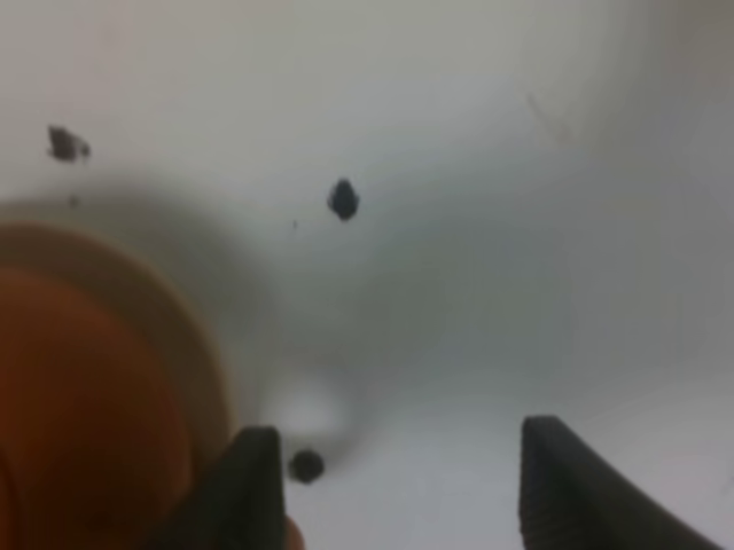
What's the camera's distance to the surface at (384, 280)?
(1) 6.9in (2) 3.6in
(1) 6.9in
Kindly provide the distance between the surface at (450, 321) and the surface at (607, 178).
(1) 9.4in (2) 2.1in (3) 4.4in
(2) 2.1in
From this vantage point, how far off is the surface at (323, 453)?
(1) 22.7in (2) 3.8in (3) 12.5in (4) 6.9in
(4) 6.9in
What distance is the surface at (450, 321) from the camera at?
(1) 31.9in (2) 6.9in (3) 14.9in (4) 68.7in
(2) 6.9in
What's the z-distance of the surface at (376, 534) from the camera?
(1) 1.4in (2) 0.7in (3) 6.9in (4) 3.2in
(3) 6.9in
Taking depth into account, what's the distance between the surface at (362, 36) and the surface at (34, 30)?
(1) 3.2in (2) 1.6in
(1) 3.2in
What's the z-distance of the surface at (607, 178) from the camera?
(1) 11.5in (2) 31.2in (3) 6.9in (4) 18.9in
(3) 6.9in
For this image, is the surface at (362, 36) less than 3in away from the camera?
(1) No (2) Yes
(1) No
